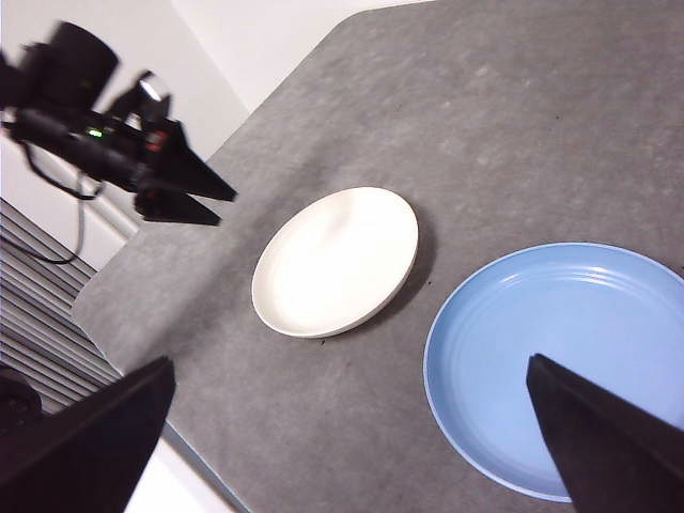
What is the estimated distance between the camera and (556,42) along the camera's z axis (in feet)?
2.011

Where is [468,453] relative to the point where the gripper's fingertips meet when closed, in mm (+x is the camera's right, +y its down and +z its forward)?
(81, 108, 212)

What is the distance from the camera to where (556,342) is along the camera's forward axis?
36.9cm

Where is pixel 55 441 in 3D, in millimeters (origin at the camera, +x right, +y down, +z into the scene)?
(-50, 32, 82)

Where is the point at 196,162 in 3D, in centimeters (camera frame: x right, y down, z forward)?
(-14.5, -8.6, 45.2)

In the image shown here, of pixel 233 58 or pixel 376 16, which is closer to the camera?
pixel 376 16

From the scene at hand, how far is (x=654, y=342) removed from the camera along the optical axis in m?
0.339

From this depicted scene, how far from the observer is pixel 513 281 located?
1.345ft

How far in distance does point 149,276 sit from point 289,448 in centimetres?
39.3

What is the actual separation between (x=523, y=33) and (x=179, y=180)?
0.504 m

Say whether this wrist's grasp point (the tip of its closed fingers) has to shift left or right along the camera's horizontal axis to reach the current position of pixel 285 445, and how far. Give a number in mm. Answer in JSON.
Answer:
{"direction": "left", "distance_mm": 58}

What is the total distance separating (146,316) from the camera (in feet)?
2.108

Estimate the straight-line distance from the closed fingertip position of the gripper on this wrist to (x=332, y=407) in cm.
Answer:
32.5

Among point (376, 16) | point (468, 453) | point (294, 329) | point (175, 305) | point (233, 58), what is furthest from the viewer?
point (233, 58)

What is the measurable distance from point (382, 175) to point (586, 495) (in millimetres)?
530

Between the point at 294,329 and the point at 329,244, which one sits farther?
the point at 329,244

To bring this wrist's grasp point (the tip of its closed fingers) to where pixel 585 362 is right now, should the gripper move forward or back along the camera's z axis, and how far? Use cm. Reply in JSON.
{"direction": "forward", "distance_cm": 23.0}

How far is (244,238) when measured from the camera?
2.152ft

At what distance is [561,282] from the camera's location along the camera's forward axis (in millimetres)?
394

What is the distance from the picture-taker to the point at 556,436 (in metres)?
0.108

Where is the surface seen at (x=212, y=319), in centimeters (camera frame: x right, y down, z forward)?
(-16.7, 7.7, 58.2)

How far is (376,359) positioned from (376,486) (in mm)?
108

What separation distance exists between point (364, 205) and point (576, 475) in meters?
0.472

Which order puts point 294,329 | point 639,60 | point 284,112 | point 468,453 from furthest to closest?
1. point 284,112
2. point 639,60
3. point 294,329
4. point 468,453

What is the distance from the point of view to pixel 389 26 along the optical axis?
0.865 meters

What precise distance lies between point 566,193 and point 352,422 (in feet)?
0.951

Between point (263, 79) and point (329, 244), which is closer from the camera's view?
point (329, 244)
